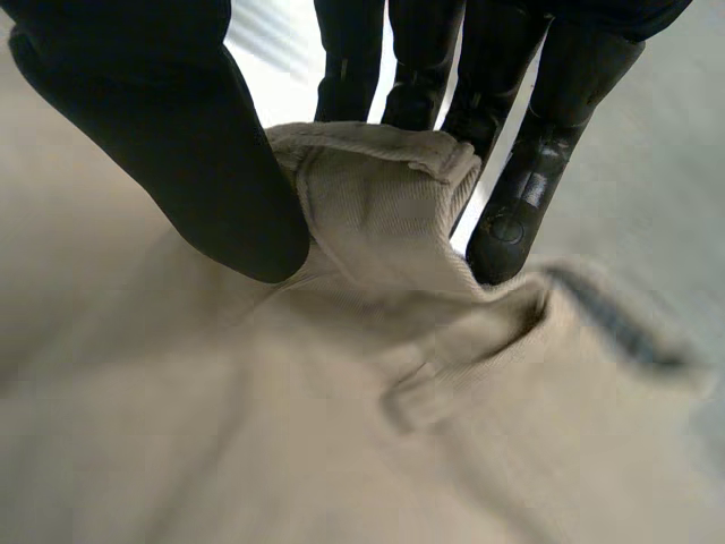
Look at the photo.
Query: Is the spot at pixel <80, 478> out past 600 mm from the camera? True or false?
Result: False.
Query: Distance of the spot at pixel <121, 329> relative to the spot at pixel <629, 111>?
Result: 667 mm.
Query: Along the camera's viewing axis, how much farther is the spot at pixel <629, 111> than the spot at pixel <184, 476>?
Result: 318 mm.
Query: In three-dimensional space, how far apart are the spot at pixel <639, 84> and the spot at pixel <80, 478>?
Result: 748 mm.
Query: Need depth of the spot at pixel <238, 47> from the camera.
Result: 440 mm.
